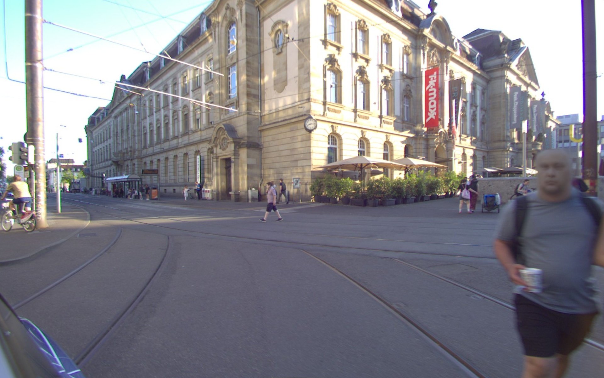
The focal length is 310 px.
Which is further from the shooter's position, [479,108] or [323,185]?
[479,108]

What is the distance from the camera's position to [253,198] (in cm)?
2671

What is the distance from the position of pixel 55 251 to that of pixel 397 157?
24.3 metres

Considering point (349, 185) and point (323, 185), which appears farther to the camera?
point (323, 185)

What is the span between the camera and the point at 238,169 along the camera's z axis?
27654mm

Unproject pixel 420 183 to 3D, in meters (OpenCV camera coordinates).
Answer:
(8.19, -0.31, 20.89)

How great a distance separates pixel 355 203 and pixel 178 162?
27.9 meters

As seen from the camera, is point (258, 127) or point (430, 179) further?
point (258, 127)

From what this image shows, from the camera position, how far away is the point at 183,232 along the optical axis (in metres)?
10.2

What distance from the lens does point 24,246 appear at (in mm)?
7751

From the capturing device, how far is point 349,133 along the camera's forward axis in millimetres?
26041

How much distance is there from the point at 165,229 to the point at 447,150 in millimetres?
33914

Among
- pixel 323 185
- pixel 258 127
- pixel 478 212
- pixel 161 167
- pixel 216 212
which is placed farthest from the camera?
pixel 161 167

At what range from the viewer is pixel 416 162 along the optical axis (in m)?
28.2

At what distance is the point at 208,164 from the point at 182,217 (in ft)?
64.8

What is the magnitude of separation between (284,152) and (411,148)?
50.3 feet

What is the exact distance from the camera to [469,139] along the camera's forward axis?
4329 cm

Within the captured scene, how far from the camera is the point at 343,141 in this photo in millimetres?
25476

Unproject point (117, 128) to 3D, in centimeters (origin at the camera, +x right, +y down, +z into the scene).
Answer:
(-3478, -1124, 6085)

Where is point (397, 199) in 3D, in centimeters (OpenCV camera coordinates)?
(633, 70, 1986)

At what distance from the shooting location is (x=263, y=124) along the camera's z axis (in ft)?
88.2

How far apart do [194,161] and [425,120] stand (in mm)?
26072

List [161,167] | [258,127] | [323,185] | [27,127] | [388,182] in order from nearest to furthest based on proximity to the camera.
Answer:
[27,127]
[388,182]
[323,185]
[258,127]
[161,167]
